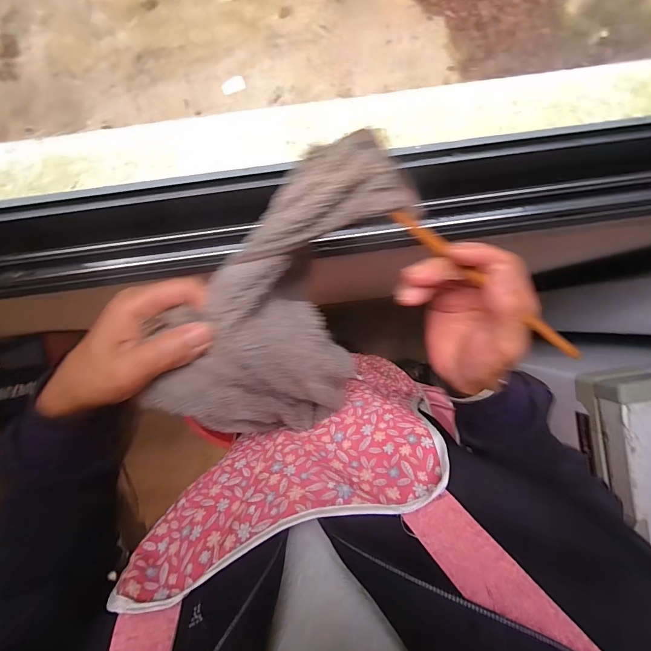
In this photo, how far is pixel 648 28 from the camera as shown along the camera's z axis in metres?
1.628

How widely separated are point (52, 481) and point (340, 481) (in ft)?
0.737

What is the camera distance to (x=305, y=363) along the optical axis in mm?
257

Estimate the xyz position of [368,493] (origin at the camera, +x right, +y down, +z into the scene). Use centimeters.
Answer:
(2.9, 11.5, 24.4)

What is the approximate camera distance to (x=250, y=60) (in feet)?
5.752

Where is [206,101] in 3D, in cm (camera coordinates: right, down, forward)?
(-58.6, -110.0, 175.4)

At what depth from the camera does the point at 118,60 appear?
1.675m

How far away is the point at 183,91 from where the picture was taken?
1768mm

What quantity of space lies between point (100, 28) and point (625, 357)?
2398 mm

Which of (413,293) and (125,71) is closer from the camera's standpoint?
(413,293)

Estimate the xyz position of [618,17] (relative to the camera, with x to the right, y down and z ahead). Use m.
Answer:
(1.374, -1.445, 1.676)

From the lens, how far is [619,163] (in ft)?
1.307

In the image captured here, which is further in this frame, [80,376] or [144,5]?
[144,5]

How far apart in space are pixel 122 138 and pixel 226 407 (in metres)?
0.395

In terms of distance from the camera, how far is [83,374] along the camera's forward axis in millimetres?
229

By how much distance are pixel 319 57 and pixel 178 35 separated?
0.686 meters

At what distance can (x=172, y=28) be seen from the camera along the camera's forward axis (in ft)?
5.662

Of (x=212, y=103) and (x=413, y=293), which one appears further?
(x=212, y=103)

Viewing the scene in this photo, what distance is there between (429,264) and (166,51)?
2123mm

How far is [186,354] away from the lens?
0.226 m

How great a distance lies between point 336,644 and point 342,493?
0.075 m
